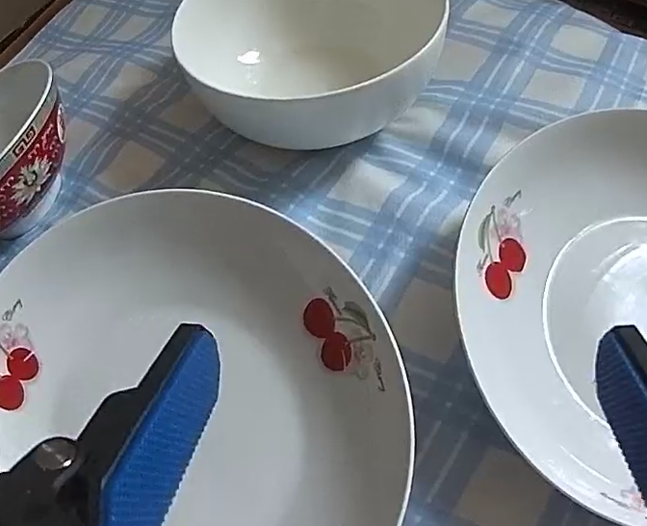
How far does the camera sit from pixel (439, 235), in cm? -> 25.0cm
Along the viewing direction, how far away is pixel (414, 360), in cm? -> 22.5cm
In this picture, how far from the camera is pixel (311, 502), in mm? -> 207mm
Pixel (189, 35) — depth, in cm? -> 27.9cm
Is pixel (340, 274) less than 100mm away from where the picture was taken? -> no
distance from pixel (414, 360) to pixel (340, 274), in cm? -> 4.4cm
